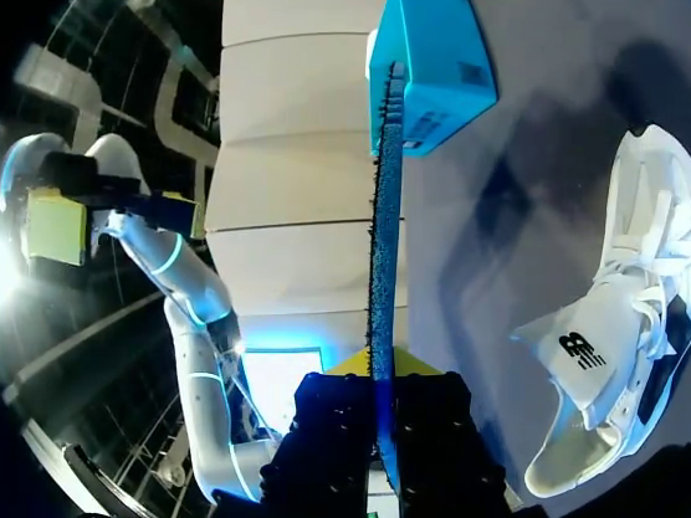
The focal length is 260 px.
Estimate the distance between the camera and the spot at pixel (366, 102).
A. 1.075 meters B. 1.668 meters C. 2.590 meters
Answer: B. 1.668 meters
Estimate the distance between the camera and the spot at pixel (418, 157).
A. 0.138 meters B. 0.296 meters C. 0.633 meters D. 0.064 meters
Answer: C. 0.633 meters
Estimate the distance between the camera and the spot at pixel (558, 354).
A. 0.036 meters B. 0.070 meters
Answer: B. 0.070 meters
